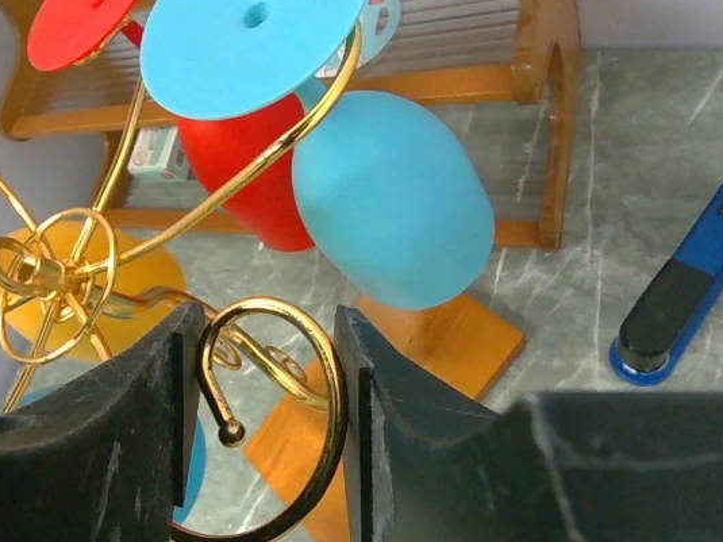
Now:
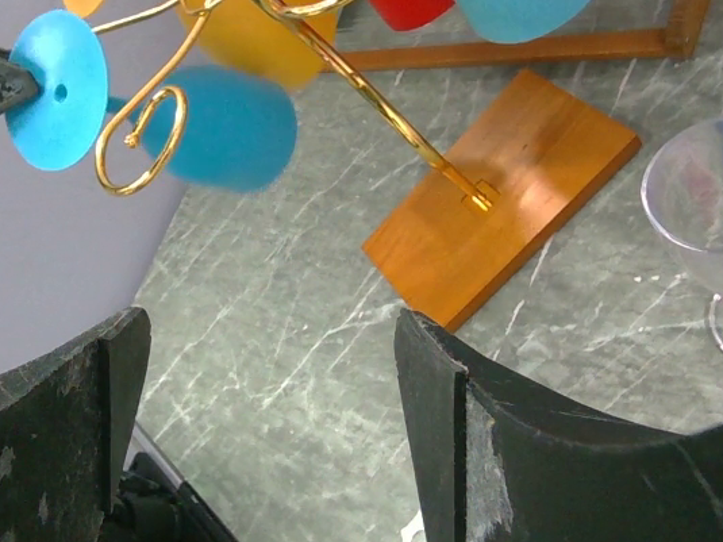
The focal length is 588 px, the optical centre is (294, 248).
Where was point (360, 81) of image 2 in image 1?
[243, 344]
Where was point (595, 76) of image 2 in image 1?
hidden
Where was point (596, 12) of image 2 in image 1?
hidden
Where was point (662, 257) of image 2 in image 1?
hidden
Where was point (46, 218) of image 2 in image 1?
out of view
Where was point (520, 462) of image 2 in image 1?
on the gripper
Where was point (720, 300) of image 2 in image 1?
hidden
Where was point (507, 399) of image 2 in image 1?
on the gripper
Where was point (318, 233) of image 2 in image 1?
hidden
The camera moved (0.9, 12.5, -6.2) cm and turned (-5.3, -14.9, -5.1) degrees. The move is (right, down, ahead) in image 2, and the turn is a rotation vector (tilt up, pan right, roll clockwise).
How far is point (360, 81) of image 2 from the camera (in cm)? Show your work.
Match in image 1: (243, 344)
Lens distortion: small
Without the rotation = (243, 344) rotated by (5.3, 14.9, 5.1) degrees = (391, 291)
Parallax in y = 291 - 81 = 210 px
Pixels from centre = 291 - 248 = 43 px
Depth = (focal length * move down - pixels from centre * move ahead) / parallax = (588 * 12.5 - 43 * (-6.2)) / 210 = (7350 - (-266.6)) / 210 = 7616.6 / 210 = 36.3 cm
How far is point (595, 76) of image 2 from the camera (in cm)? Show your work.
Match in image 1: hidden, so can't triangulate
Depth by eye ~ 47.3 cm
